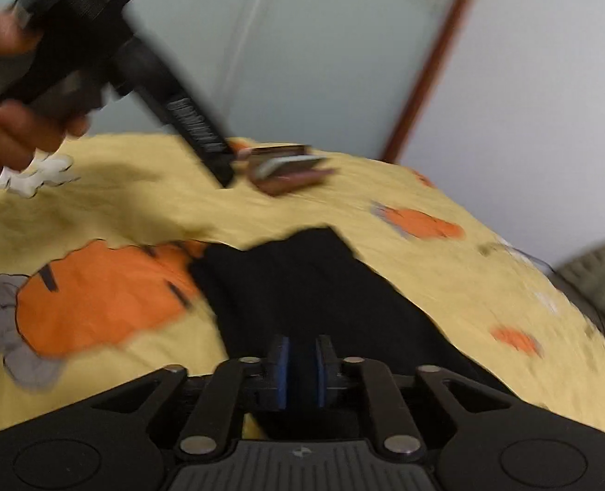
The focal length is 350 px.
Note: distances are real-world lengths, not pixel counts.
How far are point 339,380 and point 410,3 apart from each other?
122.0cm

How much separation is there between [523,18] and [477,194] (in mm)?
721

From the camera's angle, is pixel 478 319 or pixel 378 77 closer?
pixel 478 319

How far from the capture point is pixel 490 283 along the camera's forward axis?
1.720ft

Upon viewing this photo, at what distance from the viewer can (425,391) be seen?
78 millimetres

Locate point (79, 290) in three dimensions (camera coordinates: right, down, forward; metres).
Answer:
(-0.137, 0.026, 0.178)

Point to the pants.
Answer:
(304, 284)

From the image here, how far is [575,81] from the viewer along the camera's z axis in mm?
776

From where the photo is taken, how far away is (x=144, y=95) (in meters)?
0.134

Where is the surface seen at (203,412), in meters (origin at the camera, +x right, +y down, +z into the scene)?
(-0.021, 0.035, 0.065)

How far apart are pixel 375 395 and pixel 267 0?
32.36 inches

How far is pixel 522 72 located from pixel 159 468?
4.416ft

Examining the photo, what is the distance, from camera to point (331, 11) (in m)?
0.761

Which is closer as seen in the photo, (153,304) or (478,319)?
(153,304)

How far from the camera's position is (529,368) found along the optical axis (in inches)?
13.88

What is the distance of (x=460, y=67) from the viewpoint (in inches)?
42.79

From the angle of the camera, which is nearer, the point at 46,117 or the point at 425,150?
the point at 46,117

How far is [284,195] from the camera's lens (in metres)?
0.472
